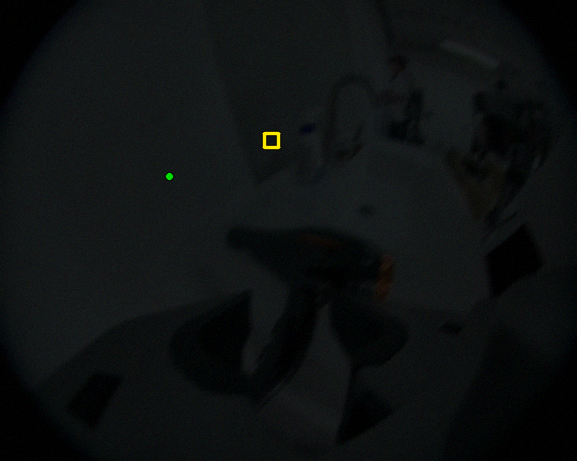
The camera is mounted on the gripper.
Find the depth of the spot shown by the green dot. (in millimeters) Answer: 155
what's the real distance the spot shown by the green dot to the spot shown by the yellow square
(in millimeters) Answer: 396
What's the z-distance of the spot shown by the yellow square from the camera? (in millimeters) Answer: 444
